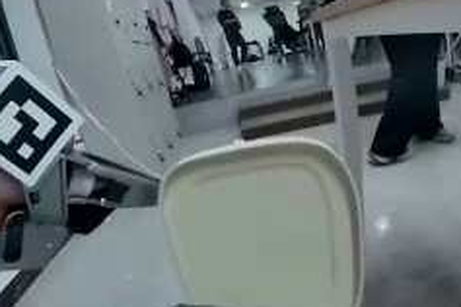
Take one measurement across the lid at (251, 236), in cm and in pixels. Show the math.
Actual size ~ 19.1 cm
Edges: (168, 236), (360, 236)
Size in the image = 360 - 168 = 192 px
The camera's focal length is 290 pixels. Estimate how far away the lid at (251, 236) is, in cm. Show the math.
Distance = focal length * actual size / size in the image = 290 * 19.1 / 192 = 28.8 cm
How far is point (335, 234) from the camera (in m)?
0.262
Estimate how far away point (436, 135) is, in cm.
140.3
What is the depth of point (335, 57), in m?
0.677
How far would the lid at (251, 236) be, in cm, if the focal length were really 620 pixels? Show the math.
Distance = focal length * actual size / size in the image = 620 * 19.1 / 192 = 61.7 cm
